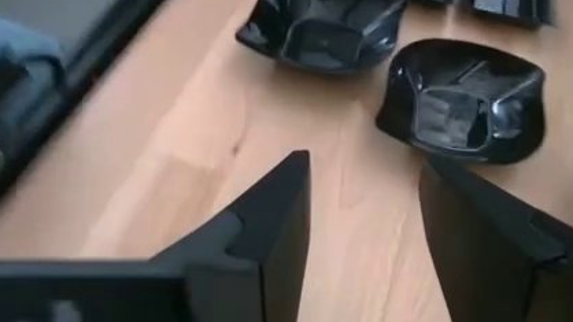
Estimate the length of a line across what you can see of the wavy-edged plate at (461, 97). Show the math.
True size ≈ 9.0 cm
Edges: (388, 79), (543, 122)
Apparent size = √((543 - 388)² + (122 - 79)²) = 161 px
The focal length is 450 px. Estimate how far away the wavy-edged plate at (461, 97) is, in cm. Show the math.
Depth = focal length · true size / apparent size = 450 · 9.0 / 161 = 25.2 cm
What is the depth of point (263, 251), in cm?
6.2
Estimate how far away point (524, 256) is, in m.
0.06
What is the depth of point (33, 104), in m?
0.25
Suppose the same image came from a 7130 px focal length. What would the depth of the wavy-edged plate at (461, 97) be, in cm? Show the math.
Depth = focal length · true size / apparent size = 7130 · 9.0 / 161 = 398.6 cm
